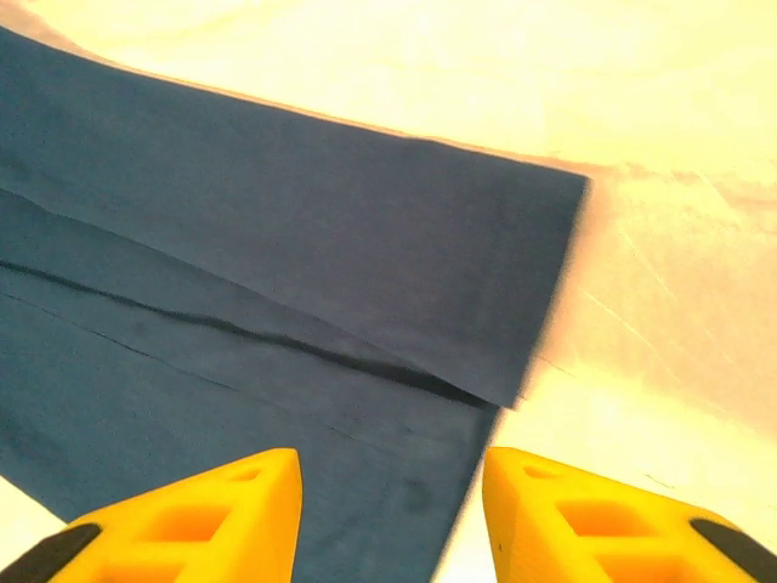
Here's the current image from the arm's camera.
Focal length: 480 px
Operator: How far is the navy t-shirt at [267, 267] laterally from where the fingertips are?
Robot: left by 0.055 meters
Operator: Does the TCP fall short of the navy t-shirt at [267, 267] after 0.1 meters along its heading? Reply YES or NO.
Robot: YES
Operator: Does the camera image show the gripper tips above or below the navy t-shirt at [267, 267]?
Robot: below
